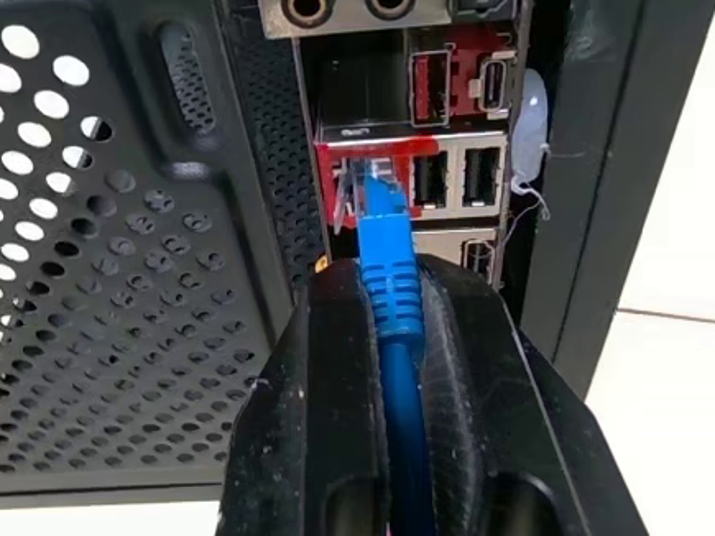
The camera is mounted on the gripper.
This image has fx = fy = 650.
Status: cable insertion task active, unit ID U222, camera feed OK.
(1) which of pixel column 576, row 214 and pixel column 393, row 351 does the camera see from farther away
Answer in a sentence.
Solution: Pixel column 576, row 214, it's more distant.
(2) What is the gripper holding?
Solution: It is holding a blue cable with a plug on its end.
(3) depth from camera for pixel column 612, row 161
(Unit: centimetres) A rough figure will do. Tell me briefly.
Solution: Estimated at 12 cm.
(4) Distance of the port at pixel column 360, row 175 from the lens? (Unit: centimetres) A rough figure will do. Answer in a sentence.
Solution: The port at pixel column 360, row 175 sits about 12 cm away.
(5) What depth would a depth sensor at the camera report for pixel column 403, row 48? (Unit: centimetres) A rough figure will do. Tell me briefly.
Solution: 11 cm.
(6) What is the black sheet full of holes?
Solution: A perforated computer case panel
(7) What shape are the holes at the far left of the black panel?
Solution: They are round or oval.
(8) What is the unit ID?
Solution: The unit ID is U222.
